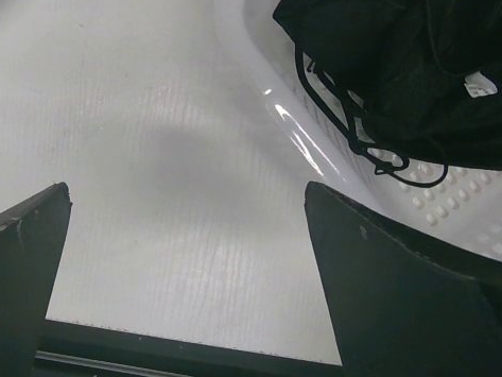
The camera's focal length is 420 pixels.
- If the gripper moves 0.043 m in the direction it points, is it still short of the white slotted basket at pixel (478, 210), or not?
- yes
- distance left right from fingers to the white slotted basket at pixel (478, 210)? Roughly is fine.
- Should be 0.21 m to the right.
